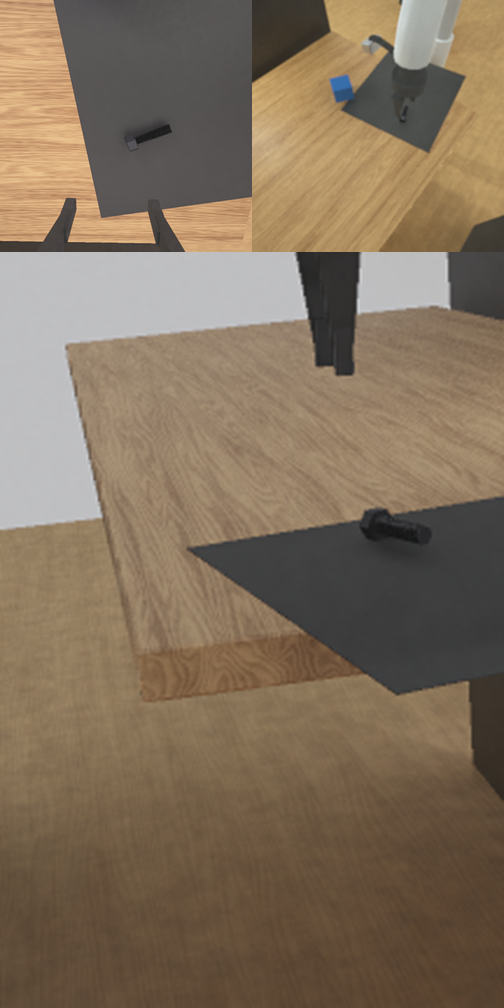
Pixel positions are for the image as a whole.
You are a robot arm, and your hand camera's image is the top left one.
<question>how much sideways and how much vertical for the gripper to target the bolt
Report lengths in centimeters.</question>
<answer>right 4.5, up 2.7</answer>
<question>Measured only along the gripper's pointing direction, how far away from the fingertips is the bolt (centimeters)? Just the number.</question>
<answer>9.2</answer>
